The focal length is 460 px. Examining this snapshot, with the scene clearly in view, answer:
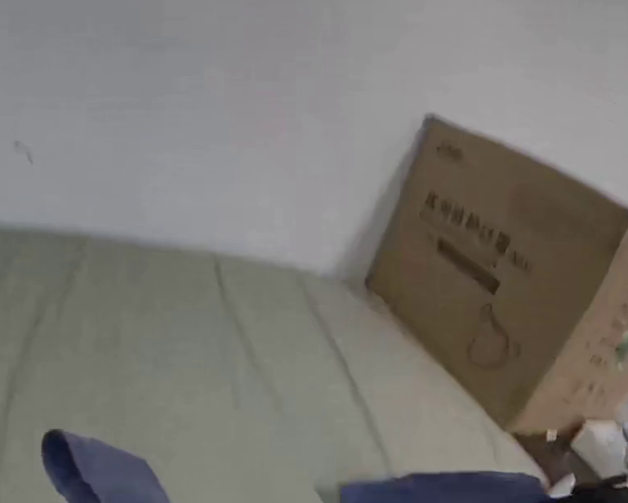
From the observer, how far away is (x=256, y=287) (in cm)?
99.6

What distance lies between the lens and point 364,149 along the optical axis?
3.934 feet

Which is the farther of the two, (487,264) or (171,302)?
(487,264)

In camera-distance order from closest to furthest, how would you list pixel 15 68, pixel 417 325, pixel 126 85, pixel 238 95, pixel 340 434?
pixel 340 434, pixel 15 68, pixel 126 85, pixel 238 95, pixel 417 325

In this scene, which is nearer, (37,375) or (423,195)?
(37,375)

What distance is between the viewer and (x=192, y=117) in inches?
38.06

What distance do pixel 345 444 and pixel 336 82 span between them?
0.816m

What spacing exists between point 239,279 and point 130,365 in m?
0.445

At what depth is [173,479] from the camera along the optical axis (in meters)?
0.415

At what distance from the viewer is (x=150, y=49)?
34.33 inches

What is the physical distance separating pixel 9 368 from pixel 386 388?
2.025 ft

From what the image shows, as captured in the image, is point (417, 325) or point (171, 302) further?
point (417, 325)

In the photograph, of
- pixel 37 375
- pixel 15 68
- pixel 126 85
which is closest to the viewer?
pixel 37 375

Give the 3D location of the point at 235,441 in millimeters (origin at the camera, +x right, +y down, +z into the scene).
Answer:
(-87, 223, 514)

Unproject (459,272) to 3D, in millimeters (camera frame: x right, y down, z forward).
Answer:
(345, 32, 1105)

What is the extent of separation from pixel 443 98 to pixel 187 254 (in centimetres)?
80.4

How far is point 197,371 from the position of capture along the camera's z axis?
615mm

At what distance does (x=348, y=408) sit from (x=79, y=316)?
434mm

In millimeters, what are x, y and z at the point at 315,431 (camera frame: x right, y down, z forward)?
(10, 237, 601)

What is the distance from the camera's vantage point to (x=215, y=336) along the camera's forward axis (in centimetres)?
72.6

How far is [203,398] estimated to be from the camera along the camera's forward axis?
0.564m

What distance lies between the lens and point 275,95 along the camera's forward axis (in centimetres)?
103.6

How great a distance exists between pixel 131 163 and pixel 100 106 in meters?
0.140
